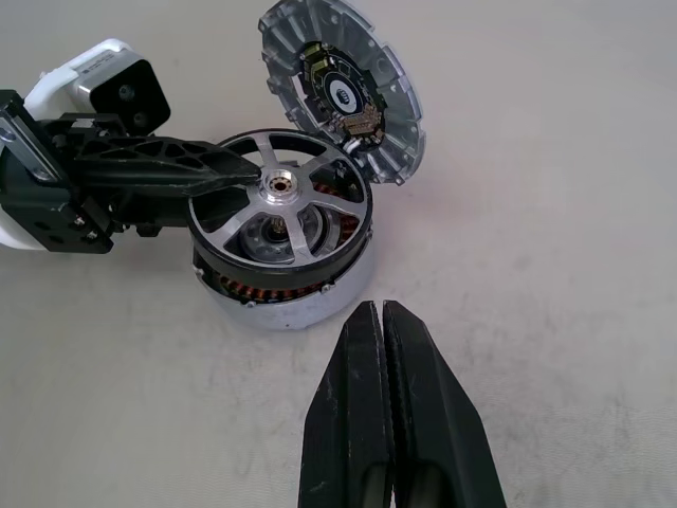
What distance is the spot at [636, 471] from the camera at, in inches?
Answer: 5.9 inches.
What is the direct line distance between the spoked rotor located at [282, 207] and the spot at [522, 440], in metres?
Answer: 0.134 metres.
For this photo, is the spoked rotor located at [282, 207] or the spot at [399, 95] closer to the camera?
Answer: The spot at [399, 95].
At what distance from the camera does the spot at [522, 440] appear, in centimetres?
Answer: 15.9 centimetres.
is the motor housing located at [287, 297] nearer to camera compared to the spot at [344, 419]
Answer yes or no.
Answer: No.
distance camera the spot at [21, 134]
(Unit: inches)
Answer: 5.9 inches.
